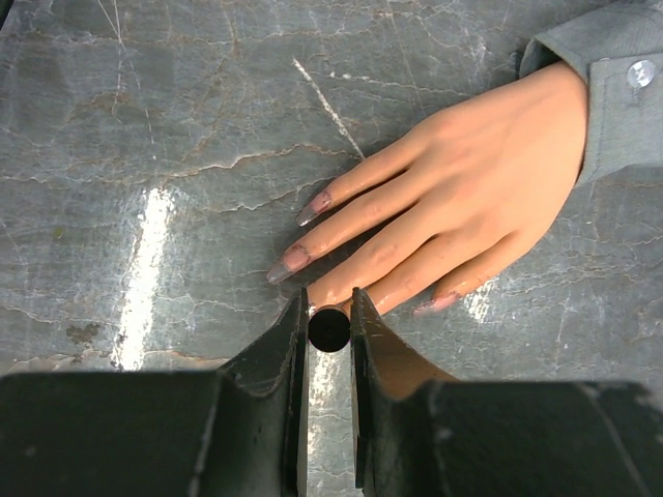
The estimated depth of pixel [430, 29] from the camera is 8 in.
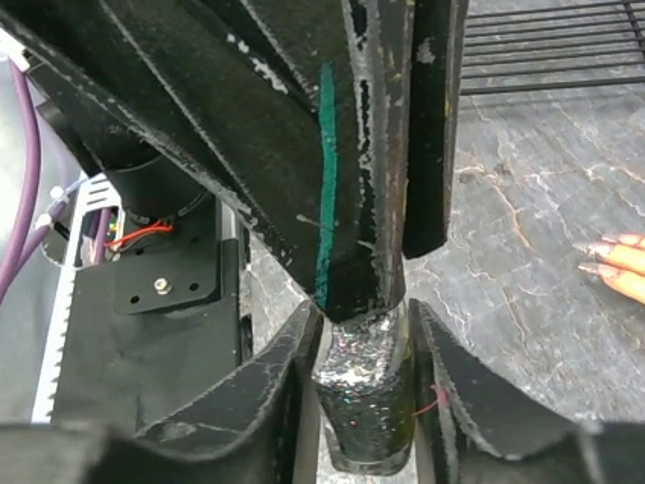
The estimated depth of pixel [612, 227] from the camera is 14 in.
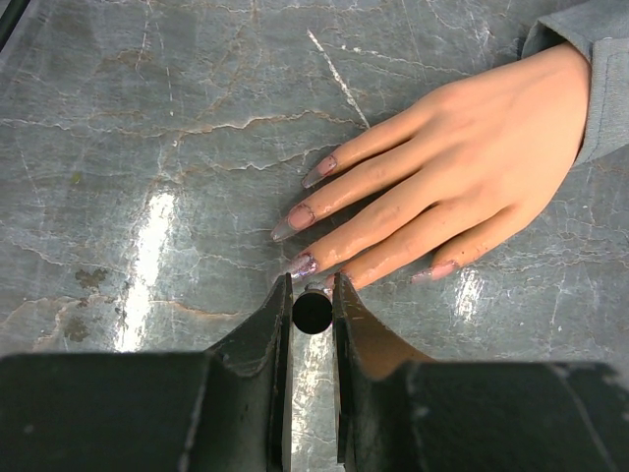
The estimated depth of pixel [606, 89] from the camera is 7 in.
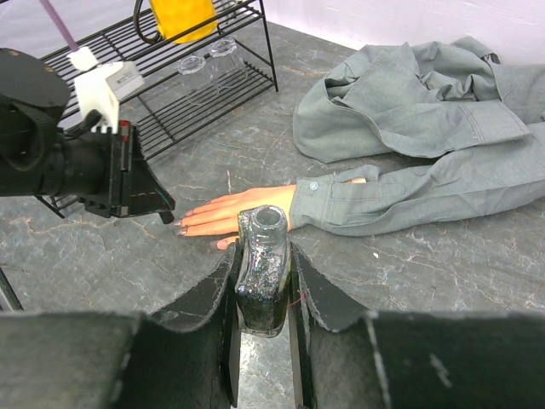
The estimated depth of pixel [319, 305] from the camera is 3 in.
